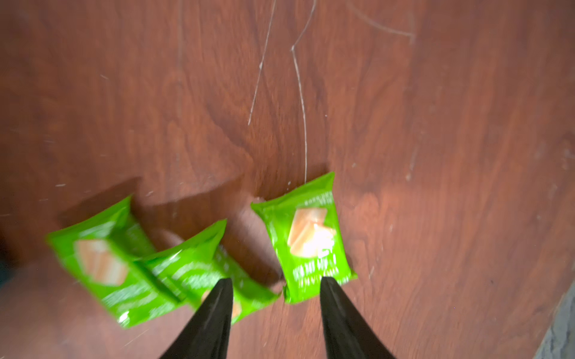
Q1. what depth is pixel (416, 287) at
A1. 16.0cm.

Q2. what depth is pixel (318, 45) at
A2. 10.5cm.

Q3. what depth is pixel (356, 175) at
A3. 12.8cm.

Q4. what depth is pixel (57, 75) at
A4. 9.8cm.

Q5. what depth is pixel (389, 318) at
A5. 16.7cm.

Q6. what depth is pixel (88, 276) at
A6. 11.0cm.

